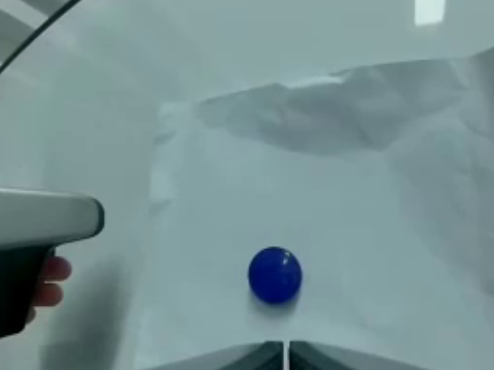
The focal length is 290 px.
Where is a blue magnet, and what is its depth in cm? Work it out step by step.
Location: (274, 276)
Opposite edges: (274, 247), (274, 305)
Apparent span = 305 − 247 = 58 px
Actual span ≈ 2.9 cm
Distance = focal length × actual span / apparent span = 290 × 2.9 / 58 = 14.5 cm
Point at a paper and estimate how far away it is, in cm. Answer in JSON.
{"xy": [388, 170], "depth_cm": 14.1}
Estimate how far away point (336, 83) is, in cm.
16.0
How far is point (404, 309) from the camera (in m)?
0.12
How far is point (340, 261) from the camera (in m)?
0.14
